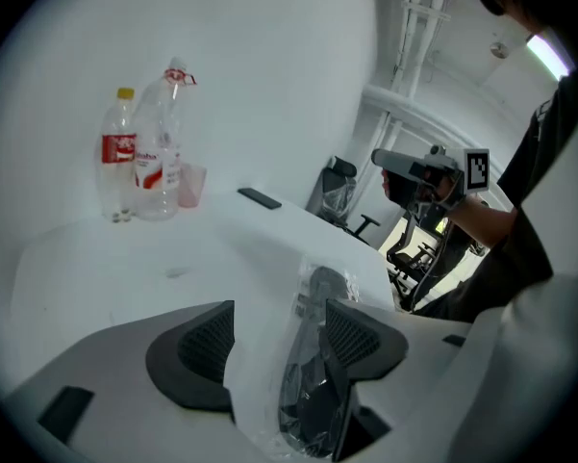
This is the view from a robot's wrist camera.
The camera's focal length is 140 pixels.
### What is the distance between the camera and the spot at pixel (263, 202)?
Around 50.7 centimetres

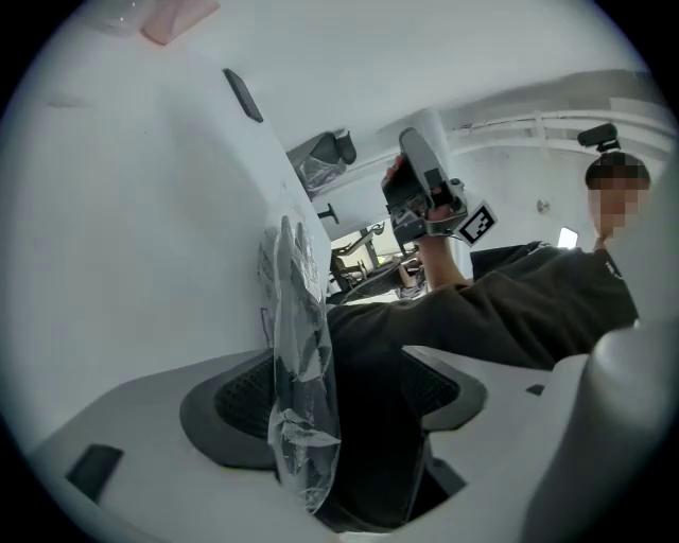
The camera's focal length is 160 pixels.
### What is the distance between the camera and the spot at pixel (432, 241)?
Around 24.5 centimetres

